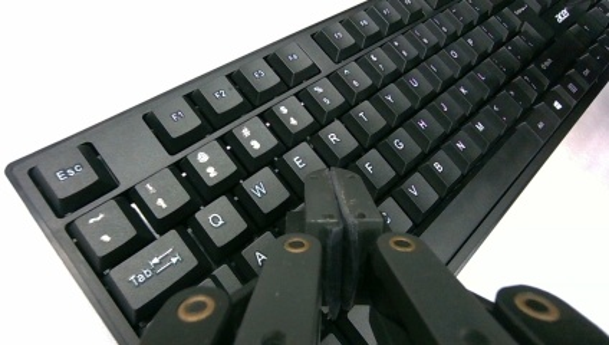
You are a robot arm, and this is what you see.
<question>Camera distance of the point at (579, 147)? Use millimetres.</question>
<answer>about 196 millimetres</answer>
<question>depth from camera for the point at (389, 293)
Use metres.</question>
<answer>about 0.061 metres</answer>
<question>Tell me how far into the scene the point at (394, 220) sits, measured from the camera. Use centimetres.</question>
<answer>about 11.8 centimetres</answer>
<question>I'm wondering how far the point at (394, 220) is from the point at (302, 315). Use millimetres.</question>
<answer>about 77 millimetres</answer>
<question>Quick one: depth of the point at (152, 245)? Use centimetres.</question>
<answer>about 9.4 centimetres</answer>
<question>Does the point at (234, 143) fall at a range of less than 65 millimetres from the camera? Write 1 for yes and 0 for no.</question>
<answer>0</answer>
